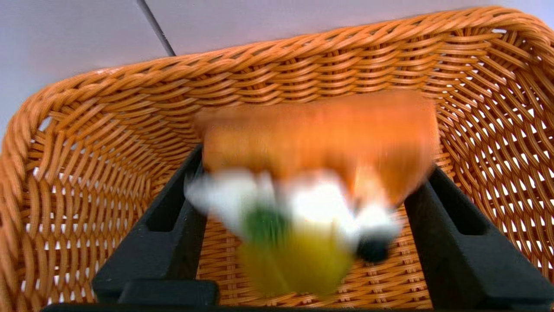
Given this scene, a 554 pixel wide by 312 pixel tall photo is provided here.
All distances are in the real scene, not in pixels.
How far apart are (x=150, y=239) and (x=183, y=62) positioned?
10.7cm

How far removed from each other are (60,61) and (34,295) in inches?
4.50

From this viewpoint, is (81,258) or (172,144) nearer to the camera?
(81,258)

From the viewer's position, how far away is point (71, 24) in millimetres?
127

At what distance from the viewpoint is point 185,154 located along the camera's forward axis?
21.1 centimetres

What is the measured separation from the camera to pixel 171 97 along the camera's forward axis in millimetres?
160

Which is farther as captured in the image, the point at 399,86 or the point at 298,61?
the point at 399,86

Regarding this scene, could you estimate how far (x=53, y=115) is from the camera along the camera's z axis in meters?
0.146

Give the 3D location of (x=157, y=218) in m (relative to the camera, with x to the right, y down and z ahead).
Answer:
(-0.036, 0.018, 0.082)

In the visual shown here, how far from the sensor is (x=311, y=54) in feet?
0.503

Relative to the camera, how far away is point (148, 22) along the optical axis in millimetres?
133

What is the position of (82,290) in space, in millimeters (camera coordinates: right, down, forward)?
(-106, 71, 150)

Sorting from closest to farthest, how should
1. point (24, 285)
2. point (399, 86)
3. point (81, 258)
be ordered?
point (24, 285)
point (81, 258)
point (399, 86)

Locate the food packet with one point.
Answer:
(320, 139)

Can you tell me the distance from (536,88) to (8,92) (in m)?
0.299

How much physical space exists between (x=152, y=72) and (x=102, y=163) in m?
0.070

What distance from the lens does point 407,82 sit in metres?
0.180

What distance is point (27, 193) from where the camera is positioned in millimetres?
135
